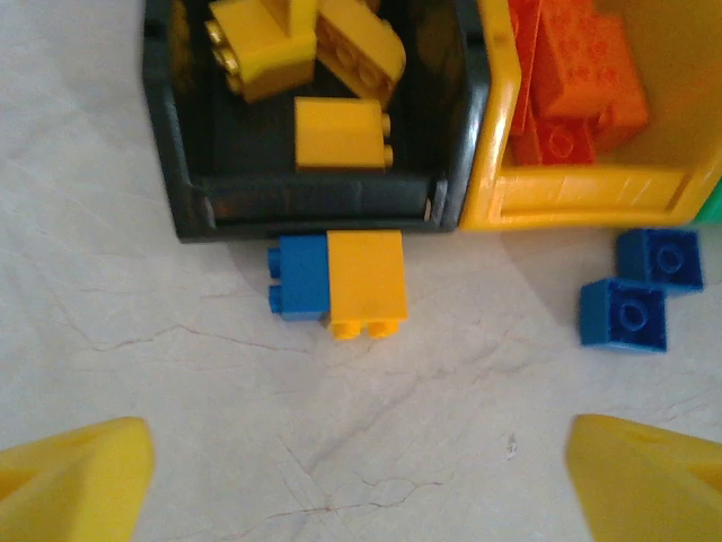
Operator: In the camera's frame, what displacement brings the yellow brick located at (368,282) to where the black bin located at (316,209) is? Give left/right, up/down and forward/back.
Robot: left: 0.021 meters, up: 0.030 meters and back: 0.000 meters
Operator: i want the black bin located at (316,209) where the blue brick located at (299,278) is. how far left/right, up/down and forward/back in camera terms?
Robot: left: 0.007 meters, down: 0.028 meters and back: 0.002 meters
